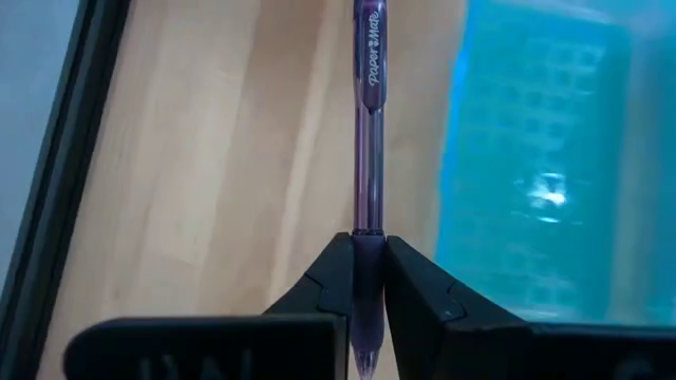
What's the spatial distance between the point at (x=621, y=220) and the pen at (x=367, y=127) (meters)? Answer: Somewhere around 0.199 meters.
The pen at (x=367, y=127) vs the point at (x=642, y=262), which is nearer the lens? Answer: That's the pen at (x=367, y=127).
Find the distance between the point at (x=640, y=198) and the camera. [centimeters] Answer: Roughly 20.8 centimeters from the viewpoint.
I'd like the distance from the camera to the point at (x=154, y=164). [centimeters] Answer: It's 23.0 centimeters away.
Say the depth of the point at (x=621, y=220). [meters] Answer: The depth is 0.207 meters.
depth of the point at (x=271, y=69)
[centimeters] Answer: The point at (x=271, y=69) sits about 23.3 centimeters away.
